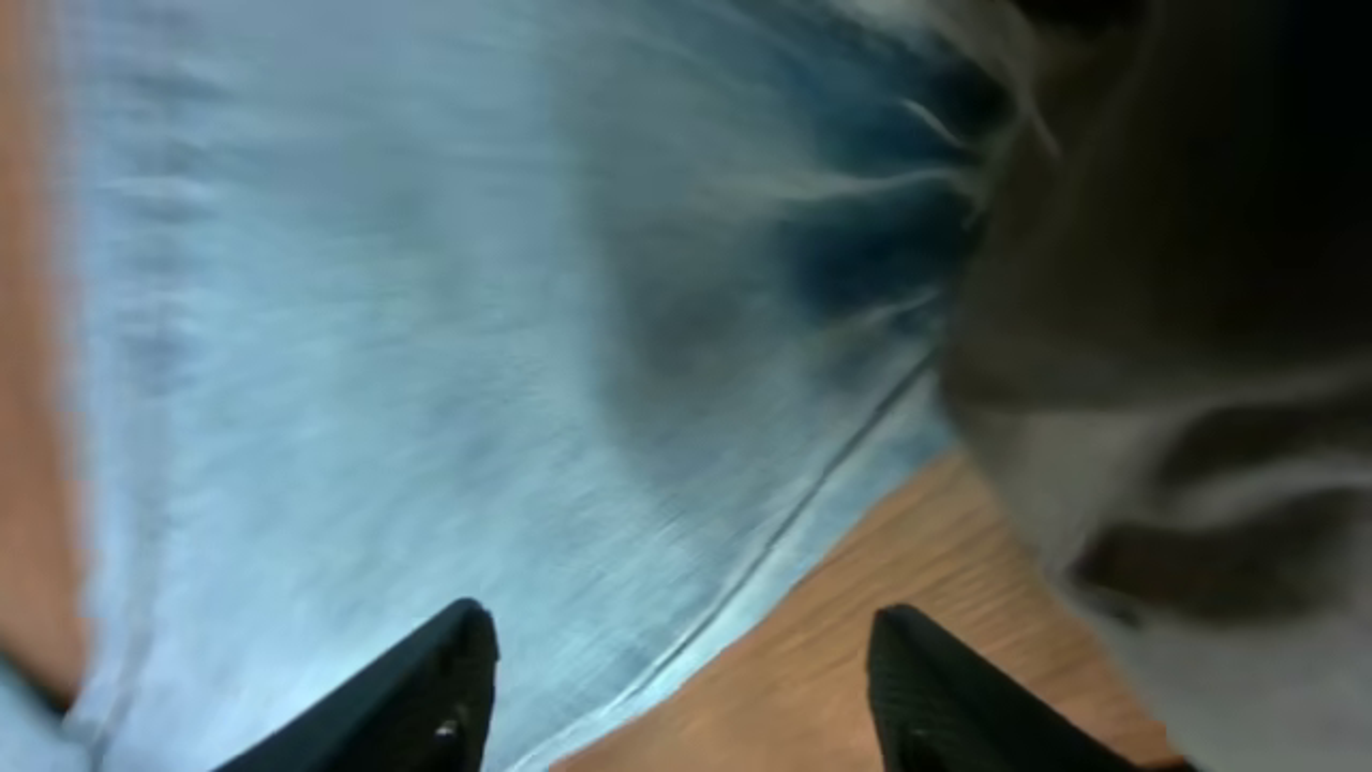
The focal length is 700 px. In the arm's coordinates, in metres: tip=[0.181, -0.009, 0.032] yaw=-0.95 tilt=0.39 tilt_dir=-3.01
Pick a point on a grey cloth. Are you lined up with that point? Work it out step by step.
Grey cloth: at (1203, 387)
Where the gripper would land: (722, 429)
Error right in the picture ~ 0.062 m
Error up in the picture ~ 0.031 m
Picture right, in the arm's axes = (cos(yaw), sin(yaw)) = (cos(-0.95), sin(-0.95)) = (0.582, -0.813)
Picture up, in the arm's axes = (-sin(yaw), cos(yaw)) = (0.813, 0.582)
Move = error right * picture right + error up * picture up = 0.062 * (0.582, -0.813) + 0.031 * (0.813, 0.582) = (0.061, -0.032) m
Target = tip + move = (0.181, -0.009) + (0.061, -0.032) = (0.242, -0.041) m
Length of the move = sqrt(0.061**2 + (-0.032)**2) = 0.069 m
Lined up (within 0.02 m)? 0.069 >= 0.02, so no
